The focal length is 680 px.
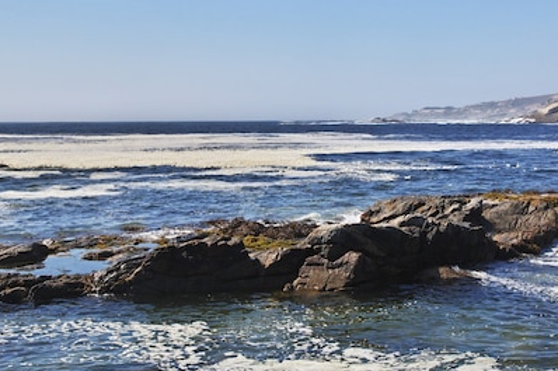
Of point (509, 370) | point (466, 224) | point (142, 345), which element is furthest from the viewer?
point (466, 224)

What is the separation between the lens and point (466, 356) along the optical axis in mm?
16122

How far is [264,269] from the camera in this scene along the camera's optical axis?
80.3 feet

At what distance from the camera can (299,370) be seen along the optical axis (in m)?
15.6

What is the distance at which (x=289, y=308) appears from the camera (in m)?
21.4

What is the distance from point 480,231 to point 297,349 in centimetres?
1389

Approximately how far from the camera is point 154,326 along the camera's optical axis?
19.7m

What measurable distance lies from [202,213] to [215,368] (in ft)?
86.3

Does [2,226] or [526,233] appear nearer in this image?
[526,233]

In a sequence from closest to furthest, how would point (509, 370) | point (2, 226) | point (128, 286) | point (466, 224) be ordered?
point (509, 370)
point (128, 286)
point (466, 224)
point (2, 226)

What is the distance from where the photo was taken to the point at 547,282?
936 inches

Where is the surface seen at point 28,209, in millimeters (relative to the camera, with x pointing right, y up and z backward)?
(-16048, -1524, -44173)

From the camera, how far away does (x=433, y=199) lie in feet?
111

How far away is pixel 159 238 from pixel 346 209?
13.0 metres

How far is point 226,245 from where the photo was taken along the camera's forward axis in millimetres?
24827

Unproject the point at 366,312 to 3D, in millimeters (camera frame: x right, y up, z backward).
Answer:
(2658, -3861, -20556)

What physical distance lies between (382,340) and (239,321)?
4.54 metres

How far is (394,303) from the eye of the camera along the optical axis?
21645 millimetres

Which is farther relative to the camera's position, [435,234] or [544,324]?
[435,234]

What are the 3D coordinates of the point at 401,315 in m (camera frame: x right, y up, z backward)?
(3.64, -3.86, -20.09)

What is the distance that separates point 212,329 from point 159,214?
75.7 feet

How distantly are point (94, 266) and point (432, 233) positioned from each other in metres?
13.6
